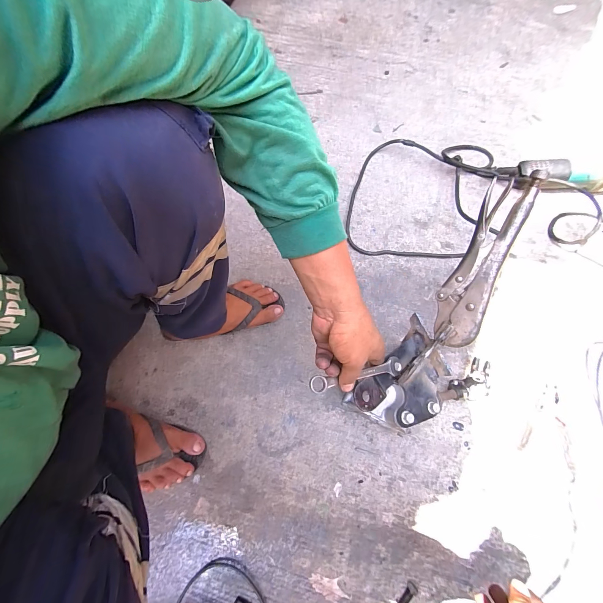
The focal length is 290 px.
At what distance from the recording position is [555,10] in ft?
3.32

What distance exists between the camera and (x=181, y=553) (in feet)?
1.54

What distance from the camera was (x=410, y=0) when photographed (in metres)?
1.02

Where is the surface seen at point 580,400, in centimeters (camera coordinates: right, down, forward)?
(51.9, 18.5, 53.3)

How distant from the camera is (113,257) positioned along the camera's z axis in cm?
19.4

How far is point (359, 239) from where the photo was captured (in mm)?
668

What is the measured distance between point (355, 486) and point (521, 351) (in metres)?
0.41

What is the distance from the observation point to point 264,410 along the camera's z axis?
0.54 metres

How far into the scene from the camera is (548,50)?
94.4 cm

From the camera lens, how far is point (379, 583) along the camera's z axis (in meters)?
0.45

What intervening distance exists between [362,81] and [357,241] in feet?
1.90

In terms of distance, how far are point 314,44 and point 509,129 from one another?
2.202ft

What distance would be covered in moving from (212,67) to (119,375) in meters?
0.57

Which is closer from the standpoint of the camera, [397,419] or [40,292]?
[40,292]

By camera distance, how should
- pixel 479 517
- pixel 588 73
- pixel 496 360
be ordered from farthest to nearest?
1. pixel 588 73
2. pixel 496 360
3. pixel 479 517

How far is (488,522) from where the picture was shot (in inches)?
18.81

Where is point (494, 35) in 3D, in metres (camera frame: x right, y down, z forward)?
(0.657, -0.904, 0.974)

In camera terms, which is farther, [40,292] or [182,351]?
[182,351]

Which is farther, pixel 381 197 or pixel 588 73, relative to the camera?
pixel 588 73

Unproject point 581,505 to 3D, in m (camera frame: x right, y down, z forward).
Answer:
(0.473, 0.344, 0.484)

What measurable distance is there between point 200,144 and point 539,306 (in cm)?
71.3

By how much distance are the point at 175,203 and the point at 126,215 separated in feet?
0.10

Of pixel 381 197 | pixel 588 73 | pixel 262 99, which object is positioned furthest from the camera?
pixel 588 73
